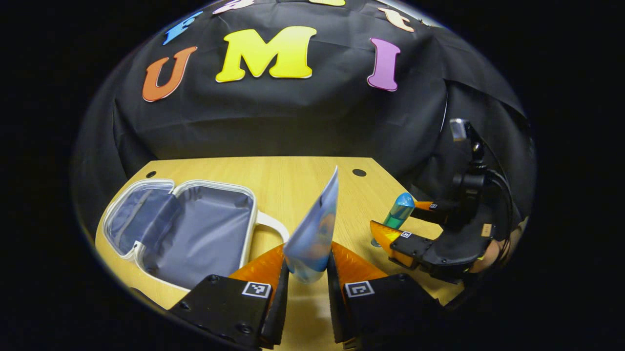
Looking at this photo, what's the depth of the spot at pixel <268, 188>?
It's roughly 41.1cm from the lens.

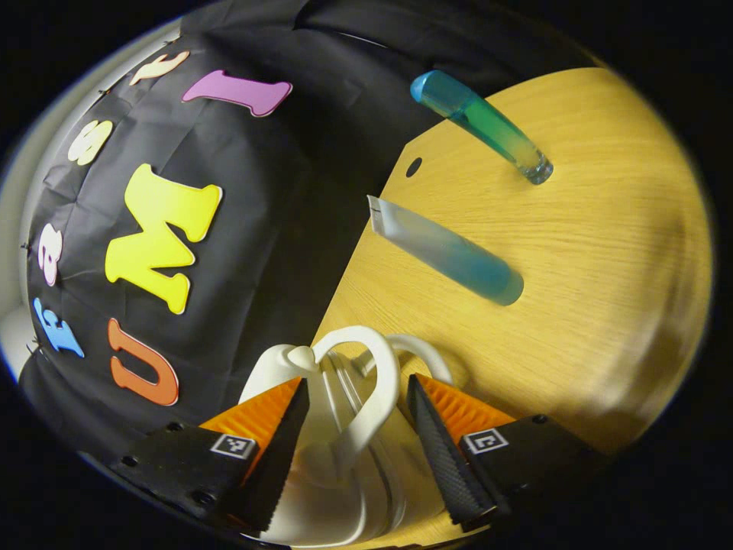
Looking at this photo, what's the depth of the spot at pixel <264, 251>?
It's roughly 48.1cm from the lens.

